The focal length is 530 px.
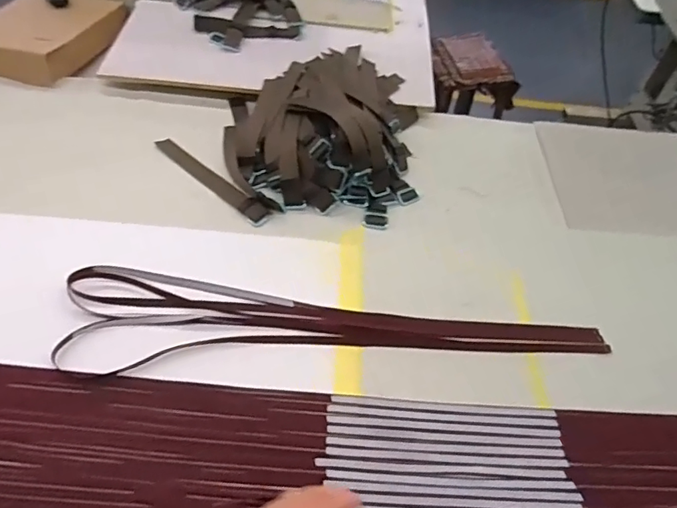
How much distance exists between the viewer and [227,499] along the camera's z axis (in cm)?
74.5

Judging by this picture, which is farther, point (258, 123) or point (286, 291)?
point (258, 123)

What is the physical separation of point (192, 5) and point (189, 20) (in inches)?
3.96

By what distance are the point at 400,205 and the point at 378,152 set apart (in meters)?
0.121

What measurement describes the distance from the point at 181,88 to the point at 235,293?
614 mm

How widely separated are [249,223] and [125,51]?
619 mm

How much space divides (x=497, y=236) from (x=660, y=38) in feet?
4.966

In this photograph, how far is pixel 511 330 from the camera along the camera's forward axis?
0.970 m

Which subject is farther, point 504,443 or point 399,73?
point 399,73

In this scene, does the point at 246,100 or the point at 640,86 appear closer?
the point at 246,100

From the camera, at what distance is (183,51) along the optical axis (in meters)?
1.331

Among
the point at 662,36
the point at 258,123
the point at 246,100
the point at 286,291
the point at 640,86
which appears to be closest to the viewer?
the point at 286,291

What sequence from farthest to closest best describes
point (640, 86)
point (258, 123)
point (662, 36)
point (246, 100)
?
1. point (640, 86)
2. point (662, 36)
3. point (246, 100)
4. point (258, 123)

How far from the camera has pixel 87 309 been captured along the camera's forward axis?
2.946ft

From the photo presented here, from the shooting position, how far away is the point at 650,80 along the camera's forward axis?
2336 mm

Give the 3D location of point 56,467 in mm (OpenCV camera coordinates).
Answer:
(-400, 304, 754)

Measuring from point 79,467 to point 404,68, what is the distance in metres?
1.108

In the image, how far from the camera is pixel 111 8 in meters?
1.460

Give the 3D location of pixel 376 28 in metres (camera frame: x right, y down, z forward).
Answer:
(0.104, -0.626, 1.471)

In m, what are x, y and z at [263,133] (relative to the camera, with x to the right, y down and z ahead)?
(-0.163, -0.259, 1.143)

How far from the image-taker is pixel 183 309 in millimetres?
922

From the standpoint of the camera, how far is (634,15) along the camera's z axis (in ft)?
6.921

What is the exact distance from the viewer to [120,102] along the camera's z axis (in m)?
1.238
